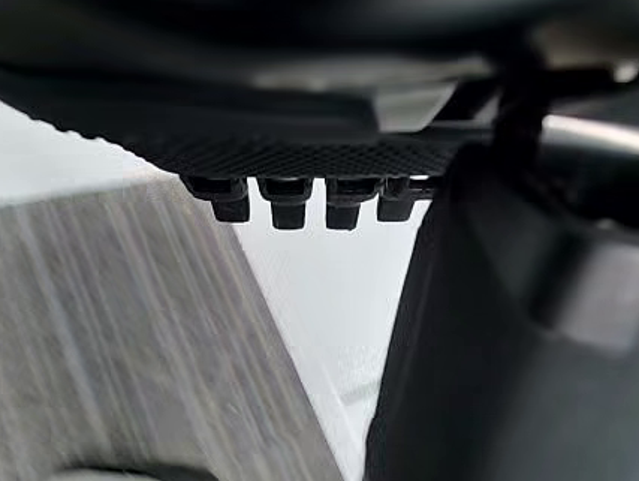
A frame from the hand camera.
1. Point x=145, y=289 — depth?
The camera is 628 millimeters from point x=145, y=289.
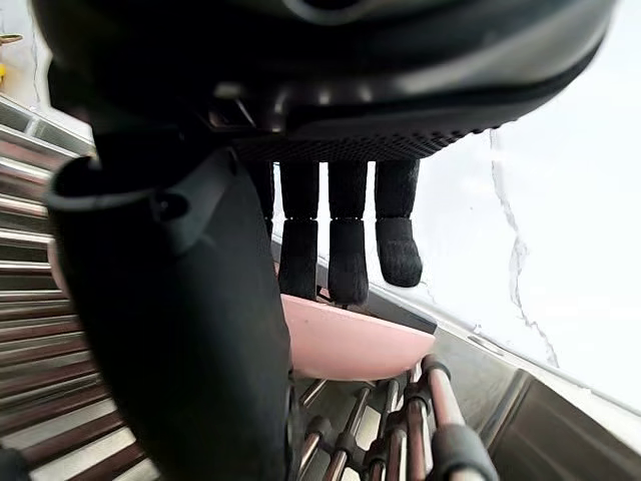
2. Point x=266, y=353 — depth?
The camera is 64 millimeters from point x=266, y=353.
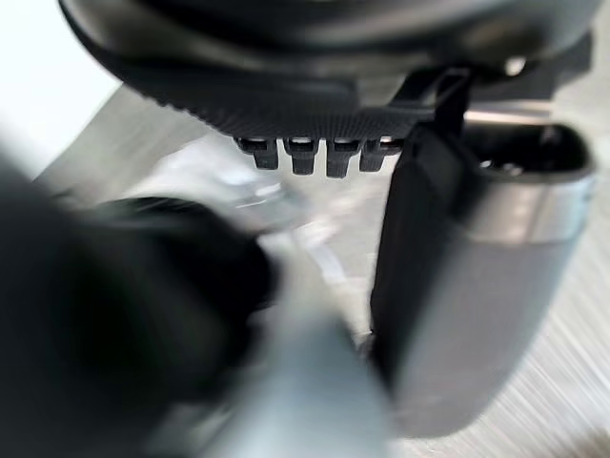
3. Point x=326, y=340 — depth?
The camera is 77 millimeters from point x=326, y=340.
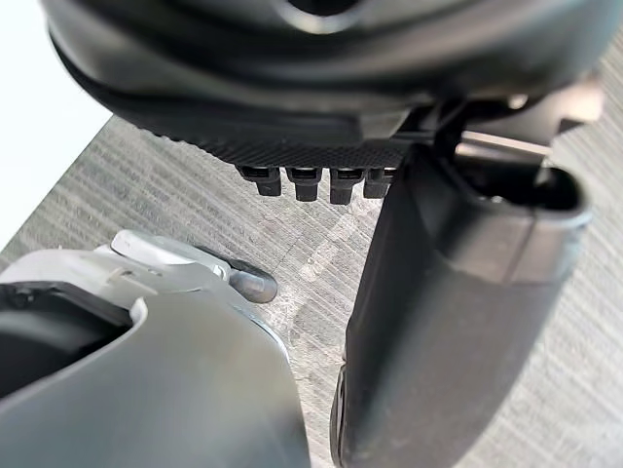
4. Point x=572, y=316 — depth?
The camera is 783 millimeters from point x=572, y=316.
